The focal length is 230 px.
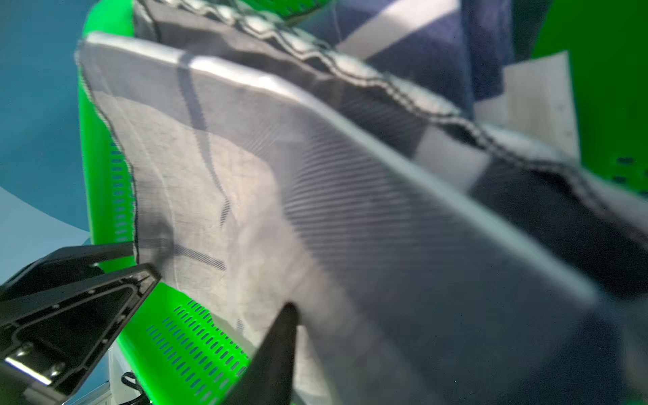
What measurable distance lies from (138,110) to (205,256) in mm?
89

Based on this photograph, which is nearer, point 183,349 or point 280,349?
point 280,349

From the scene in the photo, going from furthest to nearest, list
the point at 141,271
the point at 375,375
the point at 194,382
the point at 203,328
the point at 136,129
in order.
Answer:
the point at 203,328 → the point at 194,382 → the point at 141,271 → the point at 136,129 → the point at 375,375

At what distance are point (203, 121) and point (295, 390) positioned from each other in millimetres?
111

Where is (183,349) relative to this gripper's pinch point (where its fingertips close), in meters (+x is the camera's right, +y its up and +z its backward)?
(-0.132, -0.085, -0.119)

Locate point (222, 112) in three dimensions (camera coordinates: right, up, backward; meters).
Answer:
(-0.037, 0.029, -0.084)

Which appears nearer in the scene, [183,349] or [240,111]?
[240,111]

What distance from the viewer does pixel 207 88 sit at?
0.265 feet

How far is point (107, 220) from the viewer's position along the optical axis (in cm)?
20.6

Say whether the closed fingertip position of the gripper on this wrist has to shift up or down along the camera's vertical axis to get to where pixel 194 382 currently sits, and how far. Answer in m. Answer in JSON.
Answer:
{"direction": "down", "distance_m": 0.098}

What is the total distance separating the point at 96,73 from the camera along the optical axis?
0.111 m

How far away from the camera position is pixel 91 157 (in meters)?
0.190

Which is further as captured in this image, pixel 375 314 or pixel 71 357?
pixel 71 357

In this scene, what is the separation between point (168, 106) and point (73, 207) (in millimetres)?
599

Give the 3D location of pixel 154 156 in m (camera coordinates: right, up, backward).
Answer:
(-0.099, 0.022, -0.133)

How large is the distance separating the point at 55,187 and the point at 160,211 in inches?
19.90

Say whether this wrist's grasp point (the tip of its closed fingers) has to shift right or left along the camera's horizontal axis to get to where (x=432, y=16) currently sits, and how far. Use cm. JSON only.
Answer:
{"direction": "right", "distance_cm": 3.3}

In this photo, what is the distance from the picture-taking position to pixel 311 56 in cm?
7.2

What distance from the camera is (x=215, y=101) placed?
0.082m

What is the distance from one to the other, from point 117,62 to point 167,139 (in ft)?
0.112

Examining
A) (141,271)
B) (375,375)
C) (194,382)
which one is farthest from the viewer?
(194,382)

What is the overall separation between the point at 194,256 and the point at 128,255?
5.8 centimetres

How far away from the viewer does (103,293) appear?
14.2cm

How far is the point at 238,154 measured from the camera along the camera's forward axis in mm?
94

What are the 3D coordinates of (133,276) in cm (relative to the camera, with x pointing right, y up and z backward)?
(-13.4, -5.4, -16.0)

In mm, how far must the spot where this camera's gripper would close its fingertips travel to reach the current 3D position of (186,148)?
102

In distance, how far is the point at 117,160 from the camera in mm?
201
